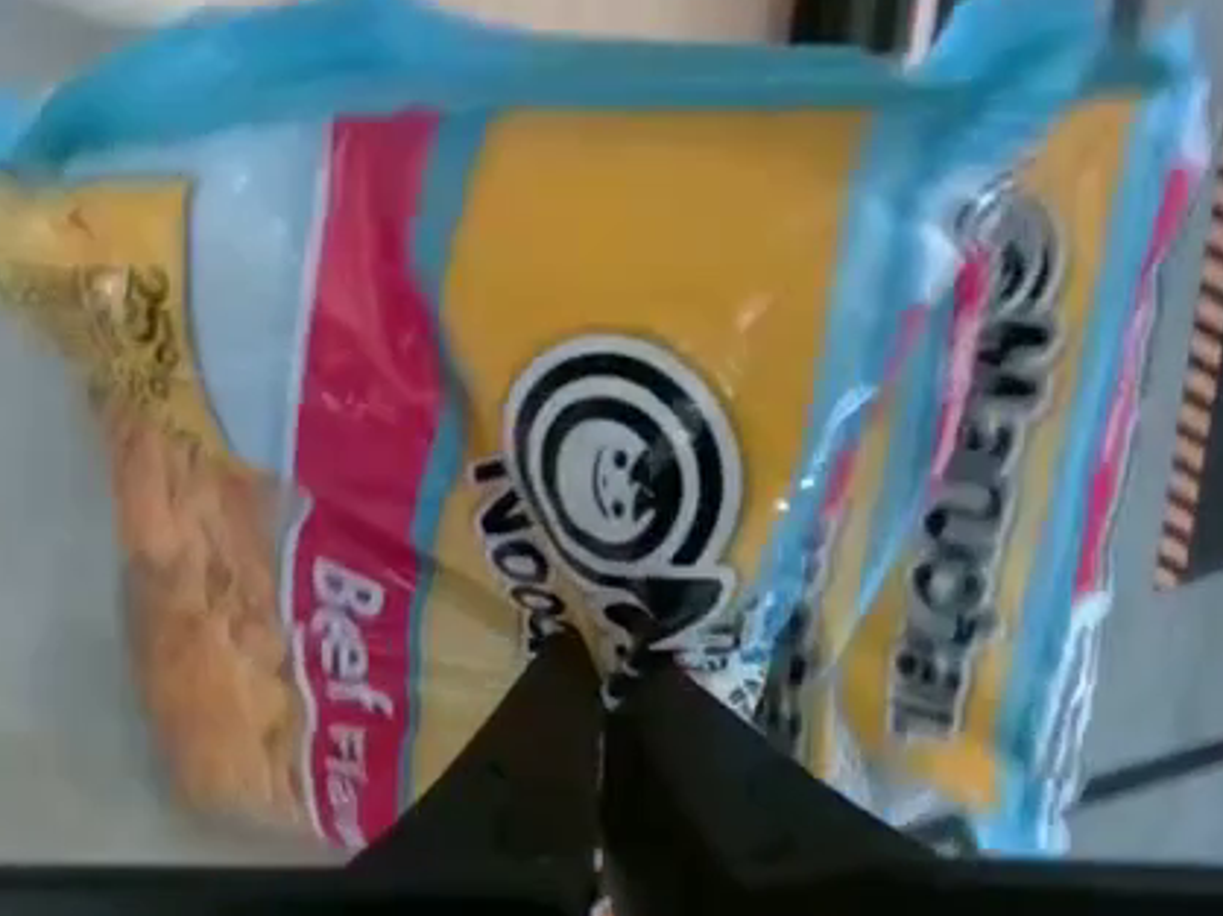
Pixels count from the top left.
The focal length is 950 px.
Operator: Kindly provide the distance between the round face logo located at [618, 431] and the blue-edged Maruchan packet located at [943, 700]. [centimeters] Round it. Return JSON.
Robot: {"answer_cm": 10}
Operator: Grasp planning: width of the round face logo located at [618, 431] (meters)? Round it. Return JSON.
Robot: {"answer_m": 0.02}
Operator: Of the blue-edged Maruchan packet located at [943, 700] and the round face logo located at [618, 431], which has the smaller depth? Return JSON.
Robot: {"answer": "round face logo"}
